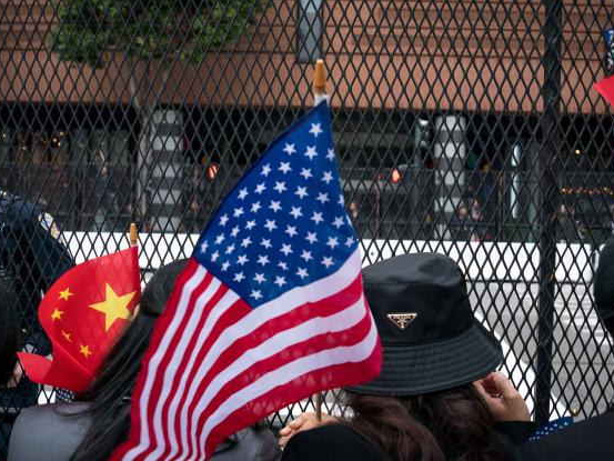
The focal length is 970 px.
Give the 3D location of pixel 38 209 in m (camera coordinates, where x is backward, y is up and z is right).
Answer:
(-3.39, 0.07, -0.93)

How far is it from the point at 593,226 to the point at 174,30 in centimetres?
146

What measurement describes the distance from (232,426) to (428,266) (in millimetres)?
498

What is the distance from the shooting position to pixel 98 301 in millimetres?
2878

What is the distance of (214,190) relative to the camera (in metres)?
3.21

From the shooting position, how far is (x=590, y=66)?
10.0 feet

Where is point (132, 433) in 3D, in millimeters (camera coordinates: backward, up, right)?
(-1839, -384, -330)

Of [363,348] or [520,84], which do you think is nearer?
[363,348]

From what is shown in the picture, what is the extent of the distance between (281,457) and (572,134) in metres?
1.70

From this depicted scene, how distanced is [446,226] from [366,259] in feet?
0.92

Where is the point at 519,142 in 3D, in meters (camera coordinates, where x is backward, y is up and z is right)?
(-3.10, 0.28, 0.68)

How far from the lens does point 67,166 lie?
3.30m

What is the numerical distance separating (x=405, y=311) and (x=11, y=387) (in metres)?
2.04

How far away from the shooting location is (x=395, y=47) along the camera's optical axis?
10.3 ft

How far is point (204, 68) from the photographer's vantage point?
3.33 meters

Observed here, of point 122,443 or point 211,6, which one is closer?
point 122,443

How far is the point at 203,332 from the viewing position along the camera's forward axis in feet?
6.20

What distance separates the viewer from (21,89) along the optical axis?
131 inches

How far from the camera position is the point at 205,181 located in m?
3.24

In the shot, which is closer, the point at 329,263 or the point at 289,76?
the point at 329,263

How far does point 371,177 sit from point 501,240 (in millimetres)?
463
